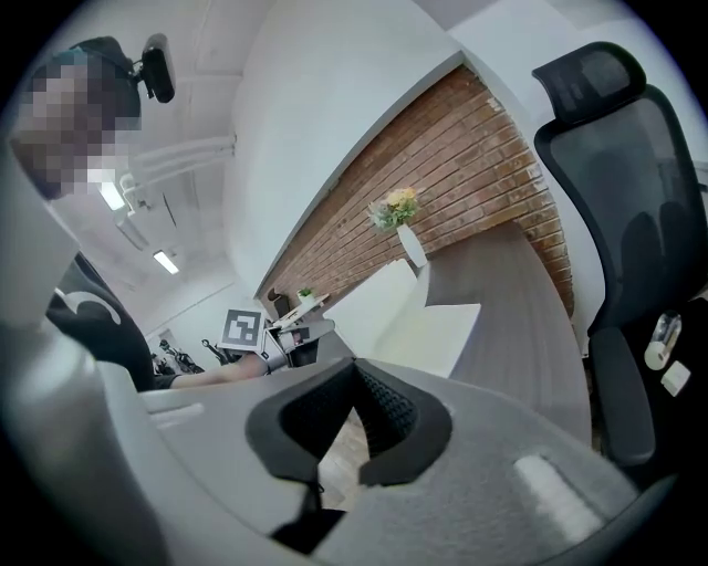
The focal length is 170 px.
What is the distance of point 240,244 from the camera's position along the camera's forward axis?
100.64 inches

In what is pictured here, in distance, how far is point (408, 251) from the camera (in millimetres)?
740

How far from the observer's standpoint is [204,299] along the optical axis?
3375 mm

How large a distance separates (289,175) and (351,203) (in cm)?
51.5

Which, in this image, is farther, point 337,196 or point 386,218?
point 337,196

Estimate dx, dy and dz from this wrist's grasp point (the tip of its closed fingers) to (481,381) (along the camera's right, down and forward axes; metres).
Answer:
(0.164, 0.075, 0.054)

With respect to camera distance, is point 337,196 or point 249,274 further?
point 249,274

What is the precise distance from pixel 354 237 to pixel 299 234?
67.4 cm

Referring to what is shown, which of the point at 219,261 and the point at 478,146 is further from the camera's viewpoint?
the point at 219,261

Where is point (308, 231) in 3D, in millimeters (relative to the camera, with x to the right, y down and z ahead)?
(-414, -417, 1425)

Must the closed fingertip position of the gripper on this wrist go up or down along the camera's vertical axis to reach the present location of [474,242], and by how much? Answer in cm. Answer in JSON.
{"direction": "up", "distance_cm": 19.9}

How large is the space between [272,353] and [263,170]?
157.5cm

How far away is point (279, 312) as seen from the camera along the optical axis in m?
2.60

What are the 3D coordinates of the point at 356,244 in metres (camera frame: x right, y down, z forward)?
(0.012, -0.236, 1.152)

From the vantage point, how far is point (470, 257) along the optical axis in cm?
50.2

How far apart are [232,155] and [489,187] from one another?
2363mm

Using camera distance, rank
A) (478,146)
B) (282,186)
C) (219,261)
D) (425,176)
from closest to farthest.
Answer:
(478,146) → (425,176) → (282,186) → (219,261)

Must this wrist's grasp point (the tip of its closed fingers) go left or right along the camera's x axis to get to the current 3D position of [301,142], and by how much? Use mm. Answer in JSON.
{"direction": "left", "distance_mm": 320}

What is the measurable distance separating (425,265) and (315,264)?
112.7 centimetres

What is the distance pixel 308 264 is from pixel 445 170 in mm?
1432

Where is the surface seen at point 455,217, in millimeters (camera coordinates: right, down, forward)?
(462, -285, 686)

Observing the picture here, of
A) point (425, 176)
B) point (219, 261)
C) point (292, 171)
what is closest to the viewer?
point (425, 176)

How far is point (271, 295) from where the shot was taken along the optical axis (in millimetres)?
2588

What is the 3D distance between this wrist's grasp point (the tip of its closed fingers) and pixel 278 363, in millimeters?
172

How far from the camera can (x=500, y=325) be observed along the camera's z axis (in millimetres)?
212

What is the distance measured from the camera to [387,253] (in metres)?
1.03

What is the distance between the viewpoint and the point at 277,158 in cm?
103.3
